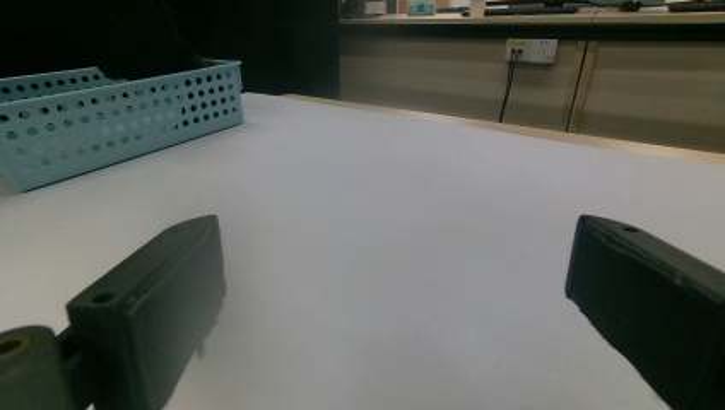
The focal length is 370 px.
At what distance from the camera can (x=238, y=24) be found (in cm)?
106.2

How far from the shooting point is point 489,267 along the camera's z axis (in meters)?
0.233

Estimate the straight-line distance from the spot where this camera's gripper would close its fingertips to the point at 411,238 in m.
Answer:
0.155

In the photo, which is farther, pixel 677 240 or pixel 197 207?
pixel 197 207

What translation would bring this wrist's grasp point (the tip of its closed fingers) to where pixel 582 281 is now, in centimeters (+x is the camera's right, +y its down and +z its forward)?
(4.3, 1.1, -2.6)

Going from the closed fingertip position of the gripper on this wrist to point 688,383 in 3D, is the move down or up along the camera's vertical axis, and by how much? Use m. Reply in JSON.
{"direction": "down", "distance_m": 0.023}

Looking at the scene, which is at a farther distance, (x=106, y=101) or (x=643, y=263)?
(x=106, y=101)

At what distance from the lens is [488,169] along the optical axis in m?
0.358

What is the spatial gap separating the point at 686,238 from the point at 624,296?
0.242 metres

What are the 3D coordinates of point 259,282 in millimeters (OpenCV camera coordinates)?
(-64, 49, 231)

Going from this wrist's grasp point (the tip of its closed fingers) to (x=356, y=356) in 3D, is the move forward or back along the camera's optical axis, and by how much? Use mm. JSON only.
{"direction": "forward", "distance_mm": 69}

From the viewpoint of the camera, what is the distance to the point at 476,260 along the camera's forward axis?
0.786 ft

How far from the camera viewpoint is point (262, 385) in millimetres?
170

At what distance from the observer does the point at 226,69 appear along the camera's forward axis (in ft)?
1.600

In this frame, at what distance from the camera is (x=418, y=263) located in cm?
24.0

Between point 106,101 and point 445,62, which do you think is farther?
point 445,62

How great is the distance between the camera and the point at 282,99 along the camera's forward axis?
64.3 cm

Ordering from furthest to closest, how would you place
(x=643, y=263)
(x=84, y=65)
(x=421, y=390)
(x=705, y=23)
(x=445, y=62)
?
(x=445, y=62)
(x=705, y=23)
(x=84, y=65)
(x=421, y=390)
(x=643, y=263)

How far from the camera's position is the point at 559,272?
0.226 metres

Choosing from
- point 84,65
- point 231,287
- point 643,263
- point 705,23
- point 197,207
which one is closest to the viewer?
point 643,263

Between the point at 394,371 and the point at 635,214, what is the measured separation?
0.230 metres

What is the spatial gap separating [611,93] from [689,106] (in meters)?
0.219

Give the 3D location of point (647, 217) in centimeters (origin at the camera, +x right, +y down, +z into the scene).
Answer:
(21.1, 1.0, 27.3)

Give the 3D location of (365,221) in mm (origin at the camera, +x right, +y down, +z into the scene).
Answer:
(2, 13, 288)

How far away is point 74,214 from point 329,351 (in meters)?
0.277

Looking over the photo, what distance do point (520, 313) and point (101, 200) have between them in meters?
0.359
